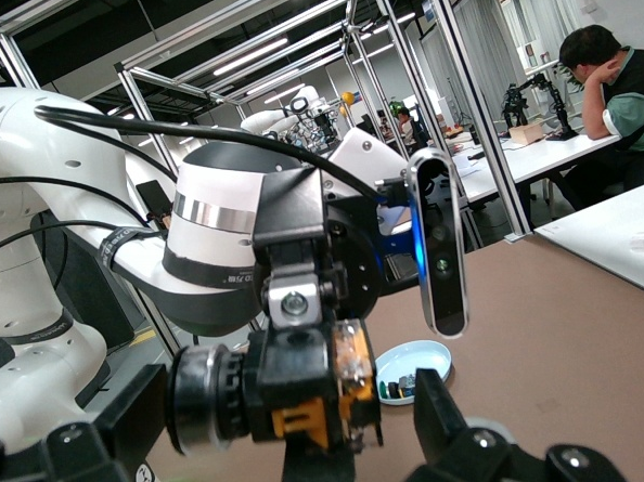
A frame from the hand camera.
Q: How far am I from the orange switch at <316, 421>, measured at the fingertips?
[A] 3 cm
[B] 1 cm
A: A
